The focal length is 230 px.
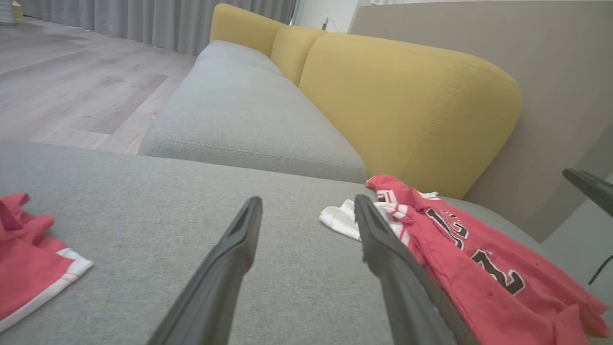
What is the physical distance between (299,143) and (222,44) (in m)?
1.85

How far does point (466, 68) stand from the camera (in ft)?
1.73

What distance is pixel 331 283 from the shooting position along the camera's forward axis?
22.2 cm

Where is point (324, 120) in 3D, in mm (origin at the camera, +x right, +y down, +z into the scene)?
(62, -218, 819)

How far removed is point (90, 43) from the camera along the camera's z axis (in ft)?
6.98

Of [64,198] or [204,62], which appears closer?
[64,198]

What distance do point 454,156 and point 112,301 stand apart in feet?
2.31

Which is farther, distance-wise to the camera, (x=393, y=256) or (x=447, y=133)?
(x=447, y=133)

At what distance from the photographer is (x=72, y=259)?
166mm

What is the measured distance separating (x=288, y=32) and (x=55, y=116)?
1620 mm

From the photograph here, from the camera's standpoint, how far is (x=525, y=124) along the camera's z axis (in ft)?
2.05

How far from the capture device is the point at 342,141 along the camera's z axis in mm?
699

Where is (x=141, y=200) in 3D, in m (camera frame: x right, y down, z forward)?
(-0.175, 0.018, 0.245)

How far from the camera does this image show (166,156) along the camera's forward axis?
0.46 metres

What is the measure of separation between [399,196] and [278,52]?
2.15 metres

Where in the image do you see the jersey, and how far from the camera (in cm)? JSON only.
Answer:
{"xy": [469, 268], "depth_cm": 24.0}

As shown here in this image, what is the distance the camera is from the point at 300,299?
200mm

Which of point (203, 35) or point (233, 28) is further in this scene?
point (203, 35)
